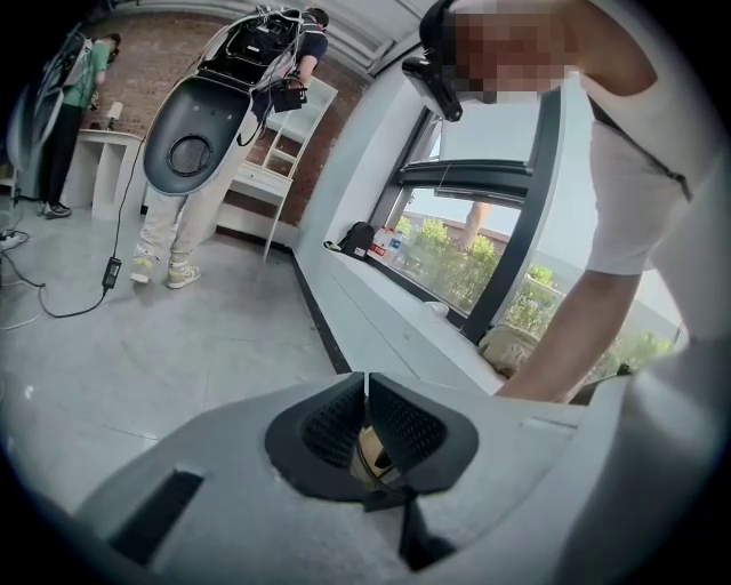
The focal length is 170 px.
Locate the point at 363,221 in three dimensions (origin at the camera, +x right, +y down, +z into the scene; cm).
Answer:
(0.0, -47.0, 112.7)

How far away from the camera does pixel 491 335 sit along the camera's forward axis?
1.438 feet

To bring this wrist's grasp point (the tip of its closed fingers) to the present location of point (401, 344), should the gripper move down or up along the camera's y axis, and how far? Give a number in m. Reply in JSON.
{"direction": "down", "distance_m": 0.095}

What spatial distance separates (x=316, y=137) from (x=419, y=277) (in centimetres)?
190.1

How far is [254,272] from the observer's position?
1111 millimetres

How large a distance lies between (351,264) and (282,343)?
1.611 feet

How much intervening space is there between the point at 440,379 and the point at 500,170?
0.827m

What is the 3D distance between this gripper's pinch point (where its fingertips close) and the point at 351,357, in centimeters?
53.5

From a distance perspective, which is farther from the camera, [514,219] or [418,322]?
[514,219]

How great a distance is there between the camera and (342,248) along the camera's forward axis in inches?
42.34

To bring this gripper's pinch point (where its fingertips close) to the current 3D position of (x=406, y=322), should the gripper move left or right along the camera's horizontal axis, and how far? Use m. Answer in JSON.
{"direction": "right", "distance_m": 0.106}

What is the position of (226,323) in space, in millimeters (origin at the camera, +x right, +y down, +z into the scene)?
(-566, 141, 595)

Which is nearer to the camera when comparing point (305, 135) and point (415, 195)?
point (415, 195)

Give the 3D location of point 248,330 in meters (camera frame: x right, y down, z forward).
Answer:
(-0.481, 0.171, 0.630)

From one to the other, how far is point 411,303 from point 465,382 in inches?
15.03

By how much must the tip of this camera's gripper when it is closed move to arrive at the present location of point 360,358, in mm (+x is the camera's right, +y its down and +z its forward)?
(-20, 181, 455)

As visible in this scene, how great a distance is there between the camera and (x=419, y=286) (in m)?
0.815

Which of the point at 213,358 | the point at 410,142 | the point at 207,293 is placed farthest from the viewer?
the point at 410,142

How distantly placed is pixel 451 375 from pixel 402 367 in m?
0.135

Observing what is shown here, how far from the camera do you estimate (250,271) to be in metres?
1.103

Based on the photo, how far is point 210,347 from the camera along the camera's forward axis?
1.511ft

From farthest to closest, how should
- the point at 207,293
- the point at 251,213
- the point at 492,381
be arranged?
the point at 251,213, the point at 207,293, the point at 492,381

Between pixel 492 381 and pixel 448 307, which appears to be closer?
pixel 492 381

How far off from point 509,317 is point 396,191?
1029 millimetres

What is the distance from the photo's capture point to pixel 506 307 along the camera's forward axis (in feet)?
1.612

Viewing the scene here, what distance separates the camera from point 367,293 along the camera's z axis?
23.98 inches

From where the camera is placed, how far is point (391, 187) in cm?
107.2
